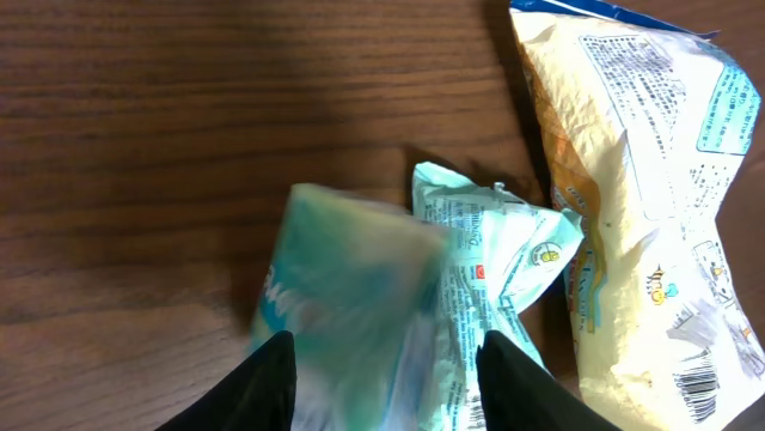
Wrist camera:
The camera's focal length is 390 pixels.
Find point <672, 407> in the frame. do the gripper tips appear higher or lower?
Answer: higher
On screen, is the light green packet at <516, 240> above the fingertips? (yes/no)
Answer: yes
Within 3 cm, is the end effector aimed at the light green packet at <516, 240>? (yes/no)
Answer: no
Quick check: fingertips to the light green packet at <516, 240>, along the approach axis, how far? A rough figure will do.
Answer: 6 cm
